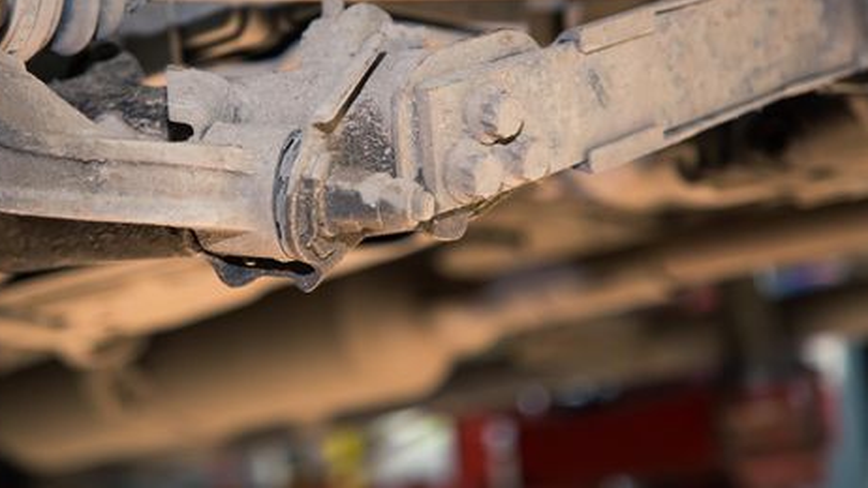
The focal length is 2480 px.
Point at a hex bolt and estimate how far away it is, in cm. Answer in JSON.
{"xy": [474, 173], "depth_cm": 121.4}
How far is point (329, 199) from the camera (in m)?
1.211
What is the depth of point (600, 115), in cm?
131.3
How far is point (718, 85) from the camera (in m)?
1.410
